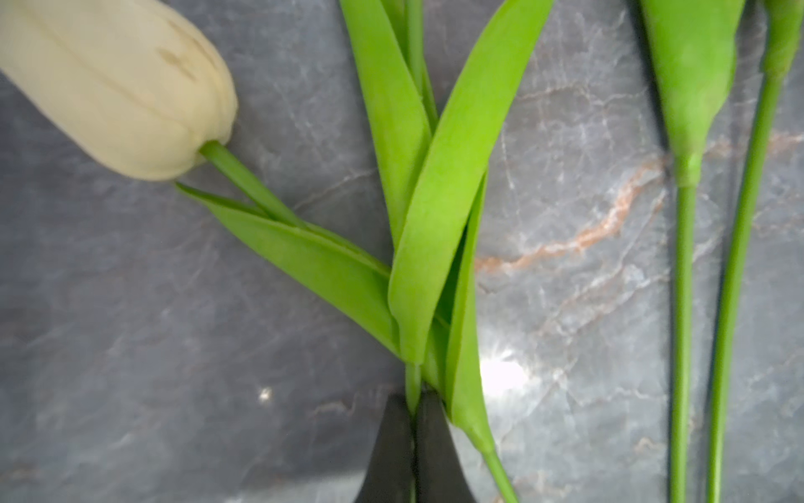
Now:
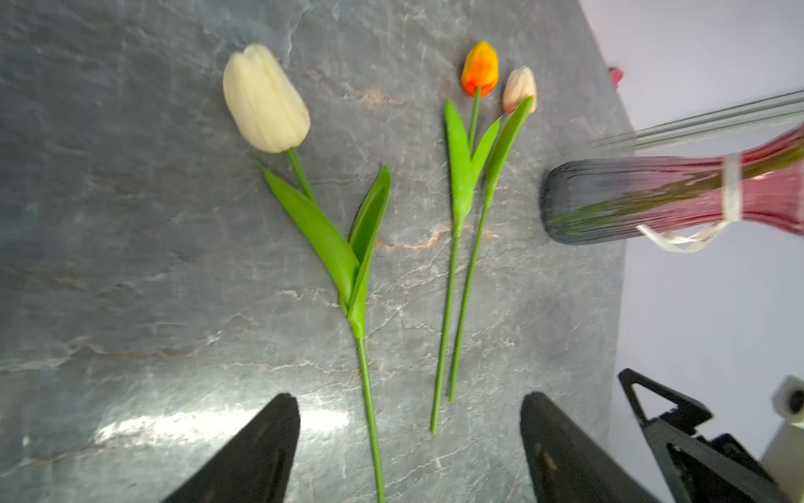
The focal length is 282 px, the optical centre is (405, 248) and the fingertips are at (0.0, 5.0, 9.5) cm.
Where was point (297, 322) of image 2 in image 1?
[358, 449]
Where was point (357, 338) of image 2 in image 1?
[483, 451]
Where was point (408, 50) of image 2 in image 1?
out of view
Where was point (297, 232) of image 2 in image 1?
[313, 301]
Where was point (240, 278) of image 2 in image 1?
[241, 408]
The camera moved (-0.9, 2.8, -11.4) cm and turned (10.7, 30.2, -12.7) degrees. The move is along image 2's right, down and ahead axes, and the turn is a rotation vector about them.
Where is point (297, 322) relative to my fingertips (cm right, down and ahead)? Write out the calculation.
In image 1: (358, 449)
Lens distortion: small
Without the rotation = (358, 449) rotated by (-10.7, -30.2, 12.7) degrees = (45, 603)
Shift in y = 603 - 322 = 281 px
Pixels from centre = 603 - 248 = 355 px
Depth = (focal length * move down - pixels from centre * move ahead) / shift = (282 * 2.8 - 355 * (-11.4)) / 281 = (789.6 - (-4047)) / 281 = 4836.6 / 281 = 17.2 cm
Right of the camera: about -6.6 cm
Down from the camera: about 4.3 cm
Offset = (right, down, depth) - fingertips = (-6.6, 4.3, 17.2) - (0.0, 5.0, 9.5) = (-6.6, -0.7, 7.7) cm
Would the fingertips close on that exact spot? no
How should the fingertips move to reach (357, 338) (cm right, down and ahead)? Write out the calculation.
In image 1: (483, 451)
Lens distortion: small
Without the rotation = (483, 451) rotated by (-10.7, -30.2, 12.7) degrees = (267, 554)
Shift in y = 554 - 338 = 216 px
Pixels from centre = 554 - 248 = 306 px
Depth = (focal length * move down - pixels from centre * move ahead) / shift = (282 * 2.8 - 306 * (-11.4)) / 216 = (789.6 - (-3488.4)) / 216 = 4278 / 216 = 19.8 cm
Right of the camera: about -3.3 cm
Down from the camera: about 6.0 cm
Offset = (right, down, depth) - fingertips = (-3.3, 6.0, 19.8) - (0.0, 5.0, 9.5) = (-3.3, 1.0, 10.3) cm
Would the fingertips close on that exact spot? no
